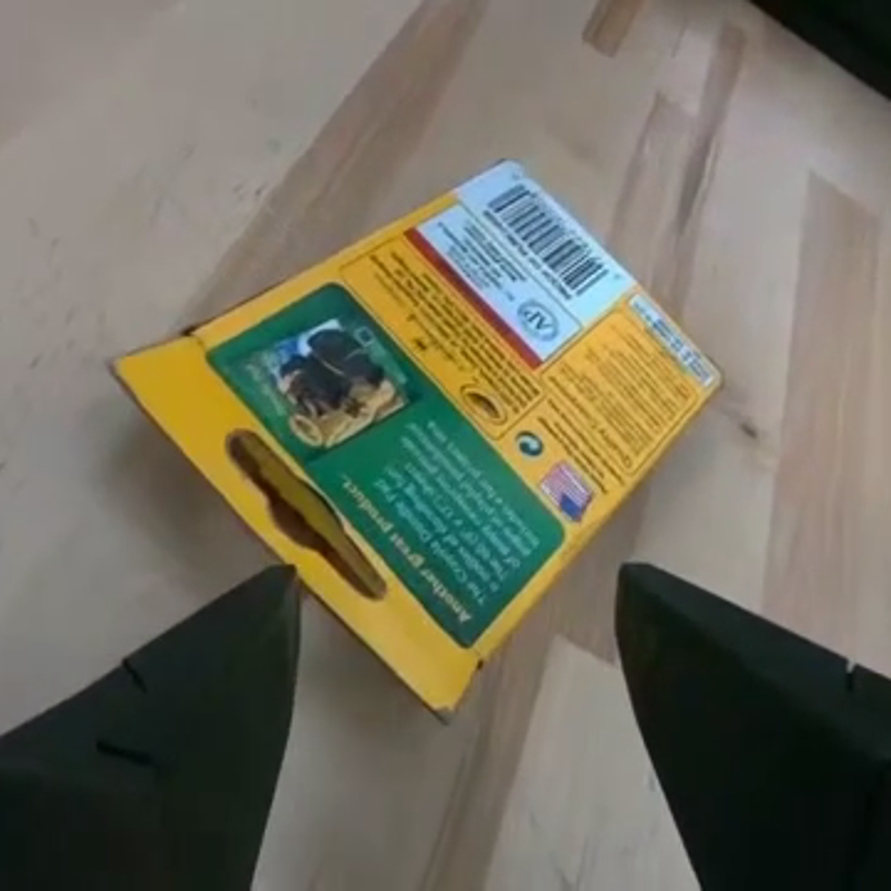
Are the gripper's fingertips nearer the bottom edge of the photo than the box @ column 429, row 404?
Yes.
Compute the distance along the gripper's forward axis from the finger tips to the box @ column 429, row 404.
0.027 metres.
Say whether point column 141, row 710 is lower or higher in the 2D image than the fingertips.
Lower.
